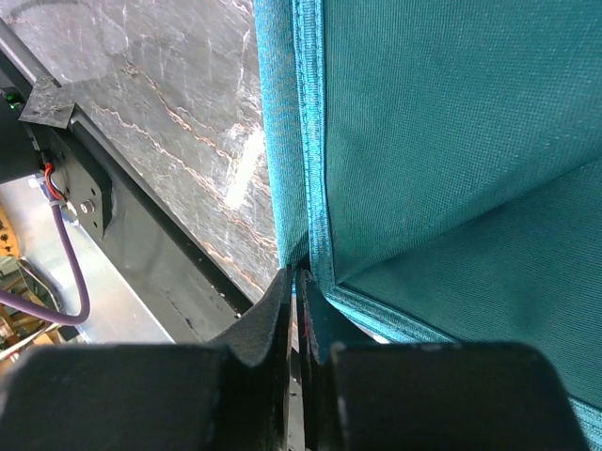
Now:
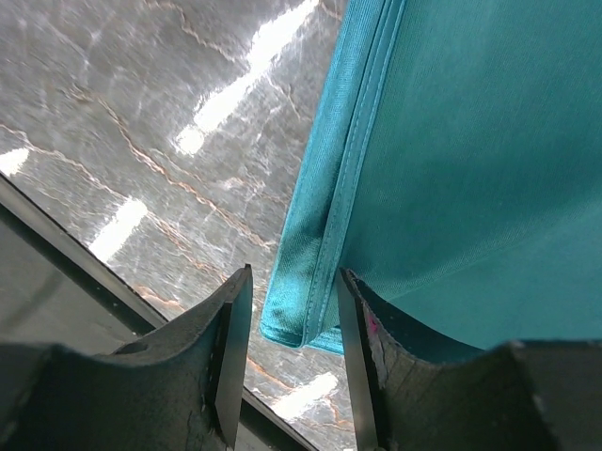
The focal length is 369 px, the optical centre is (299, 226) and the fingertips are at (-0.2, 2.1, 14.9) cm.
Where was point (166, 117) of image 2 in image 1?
[178, 73]
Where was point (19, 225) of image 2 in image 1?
[135, 191]
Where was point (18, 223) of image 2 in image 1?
[136, 188]
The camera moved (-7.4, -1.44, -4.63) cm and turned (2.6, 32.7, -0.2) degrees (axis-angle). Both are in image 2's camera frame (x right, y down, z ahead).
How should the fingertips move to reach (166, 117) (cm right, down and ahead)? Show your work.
Match in image 1: (178, 73)
Lens distortion: small
With the camera's turn undone = (178, 73) rotated by (-2.6, -32.7, 0.2) degrees = (-145, 22)
Disparity in x = -145 - 166 = -311 px
Pixels from centre = -145 - 299 = -444 px
Depth = (focal length * move right - pixels from centre * move ahead) / disparity = (369 * (-7.4) - (-444) * (-4.63)) / (-311) = (-2730.6 - 2055.72) / (-311) = -4786.32 / (-311) = 15.4 cm
Right of the camera = (x - centre x) * depth / focal length = (166 - 299) * 15.4 / 369 = -5.6 cm
Down from the camera = (y - centre y) * depth / focal length = (117 - 226) * 15.4 / 369 = -4.5 cm
Offset = (right, down, depth) - fingertips = (-5.6, -4.5, 15.4) - (-0.2, 2.1, 14.9) = (-5.4, -6.6, 0.5) cm
Is that point where the fingertips would close? no
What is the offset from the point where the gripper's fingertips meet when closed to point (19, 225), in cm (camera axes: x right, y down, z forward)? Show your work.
Match in image 1: (135, 191)
Lens distortion: small
With the camera's turn undone = (135, 191) rotated by (-2.6, -32.7, 0.2) degrees = (-259, 189)
Disparity in x = -259 - 19 = -278 px
Pixels from centre = -259 - 299 = -558 px
Depth = (focal length * move right - pixels from centre * move ahead) / disparity = (369 * (-7.4) - (-558) * (-4.63)) / (-278) = (-2730.6 - 2583.54) / (-278) = -5314.14 / (-278) = 19.1 cm
Right of the camera: about -14.7 cm
Down from the camera: about 0.0 cm
Offset = (right, down, depth) - fingertips = (-14.7, 0.0, 19.1) - (-0.2, 2.1, 14.9) = (-14.5, -2.1, 4.2) cm
Is that point where the fingertips would close? no
